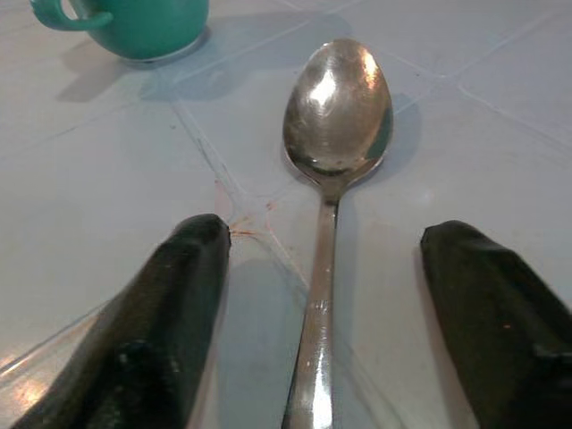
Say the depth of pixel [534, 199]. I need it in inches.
~4.5 in
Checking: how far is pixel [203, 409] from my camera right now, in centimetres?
~8.4 cm
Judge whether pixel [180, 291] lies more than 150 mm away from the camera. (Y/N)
N
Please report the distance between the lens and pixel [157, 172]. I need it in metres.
~0.145 m
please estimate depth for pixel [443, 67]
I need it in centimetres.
~17.3 cm
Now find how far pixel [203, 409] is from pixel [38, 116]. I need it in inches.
~7.1 in
